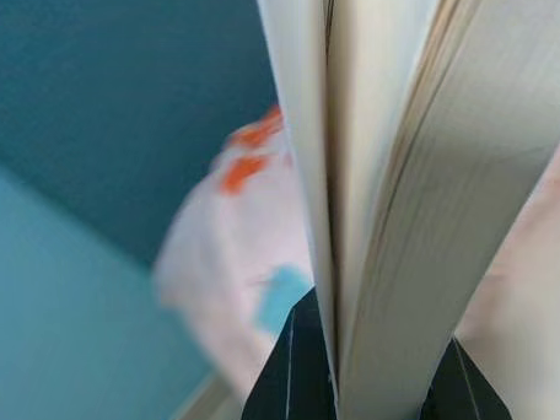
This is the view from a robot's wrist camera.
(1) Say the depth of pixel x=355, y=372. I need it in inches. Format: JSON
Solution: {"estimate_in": 2.5}
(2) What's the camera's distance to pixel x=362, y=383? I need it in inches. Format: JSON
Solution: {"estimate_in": 2.5}
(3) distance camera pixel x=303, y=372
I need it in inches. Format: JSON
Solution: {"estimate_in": 2.7}
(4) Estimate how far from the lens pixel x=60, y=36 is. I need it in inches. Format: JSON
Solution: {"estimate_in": 22.1}
